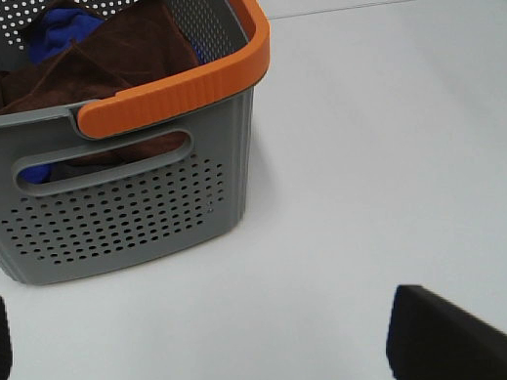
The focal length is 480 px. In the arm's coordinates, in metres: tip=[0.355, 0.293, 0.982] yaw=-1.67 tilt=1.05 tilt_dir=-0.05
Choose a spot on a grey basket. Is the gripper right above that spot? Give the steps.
Grey basket: at (129, 219)
Spot straight below the gripper: below the picture
Error right in the picture ≈ -0.064 m
Error up in the picture ≈ 0.173 m
Picture right, in the arm's axes = (cos(yaw), sin(yaw)) = (cos(-1.67), sin(-1.67)) = (-0.099, -0.995)
Picture up, in the arm's axes = (-sin(yaw), cos(yaw)) = (0.995, -0.099)
Move = error right × picture right + error up × picture up = -0.064 × (-0.099, -0.995) + 0.173 × (0.995, -0.099) = (0.178, 0.047) m
Goal = tip + move = (0.355, 0.293) + (0.178, 0.047) = (0.533, 0.340) m
Distance to move = √(0.178² + 0.047²) = 0.184 m
Lined up (within 0.02 m)? 0.184 ≥ 0.02, so no
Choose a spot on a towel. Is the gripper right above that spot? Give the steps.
Towel: at (96, 77)
Spot straight below the gripper: below the picture
Error right in the picture ≈ -0.117 m
Error up in the picture ≈ 0.366 m
Picture right, in the arm's axes = (cos(yaw), sin(yaw)) = (cos(-1.67), sin(-1.67)) = (-0.099, -0.995)
Picture up, in the arm's axes = (-sin(yaw), cos(yaw)) = (0.995, -0.099)
Move = error right × picture right + error up × picture up = -0.117 × (-0.099, -0.995) + 0.366 × (0.995, -0.099) = (0.376, 0.080) m
Goal = tip + move = (0.355, 0.293) + (0.376, 0.080) = (0.731, 0.373) m
Distance to move = √(0.376² + 0.080²) = 0.384 m
Lined up (within 0.02 m)? 0.384 ≥ 0.02, so no
